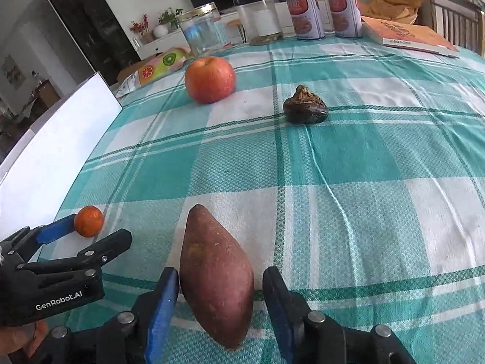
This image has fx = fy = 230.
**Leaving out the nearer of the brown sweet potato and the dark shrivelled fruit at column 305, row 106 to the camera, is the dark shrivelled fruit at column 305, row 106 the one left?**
yes

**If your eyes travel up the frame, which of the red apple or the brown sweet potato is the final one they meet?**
the red apple

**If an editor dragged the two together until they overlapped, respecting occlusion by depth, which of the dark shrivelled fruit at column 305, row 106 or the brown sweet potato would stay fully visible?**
the brown sweet potato

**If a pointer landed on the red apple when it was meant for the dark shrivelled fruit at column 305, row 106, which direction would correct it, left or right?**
right

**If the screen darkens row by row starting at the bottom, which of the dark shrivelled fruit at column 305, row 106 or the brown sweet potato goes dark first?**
the brown sweet potato

